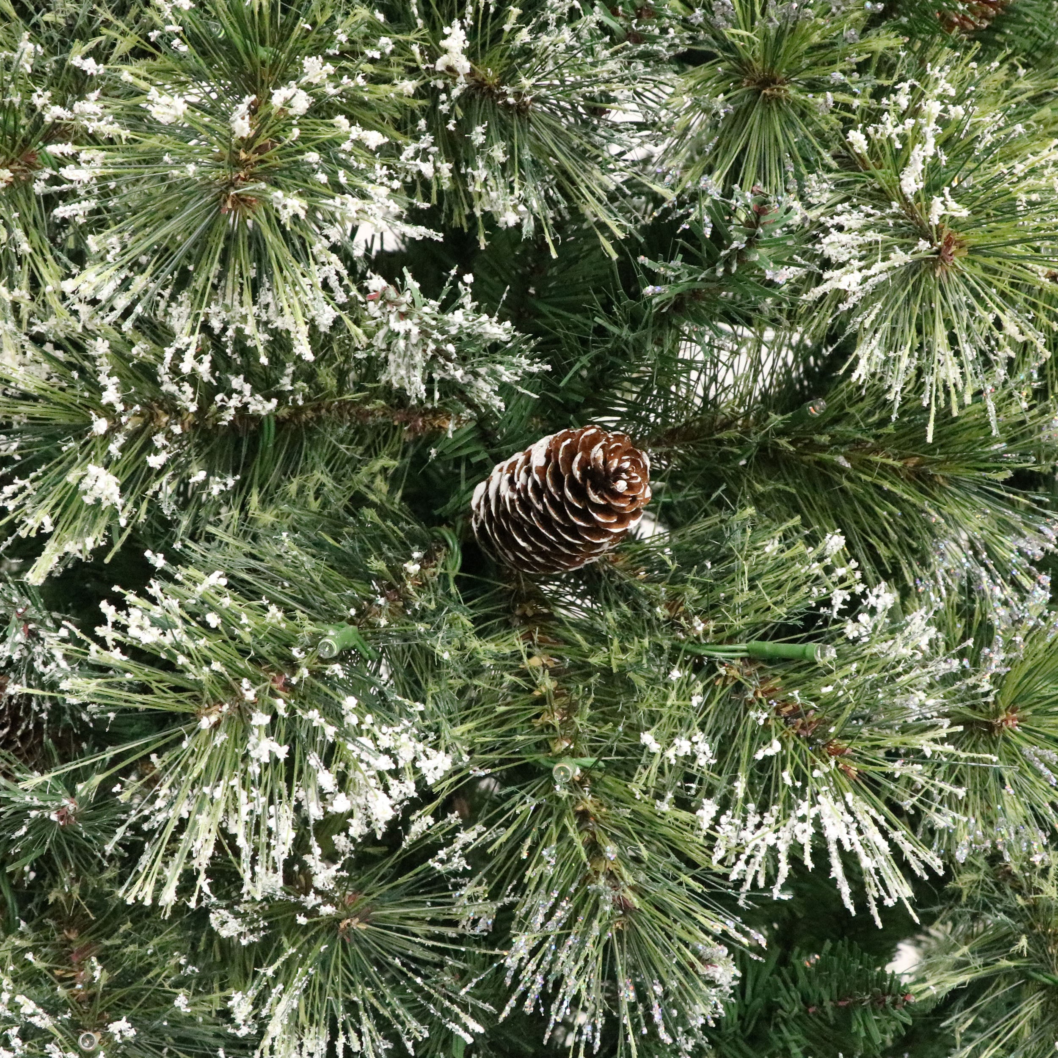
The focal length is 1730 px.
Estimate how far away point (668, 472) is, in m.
0.617
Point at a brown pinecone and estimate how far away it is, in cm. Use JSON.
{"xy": [562, 500], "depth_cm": 53.1}
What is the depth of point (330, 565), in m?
0.549
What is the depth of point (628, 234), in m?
0.603
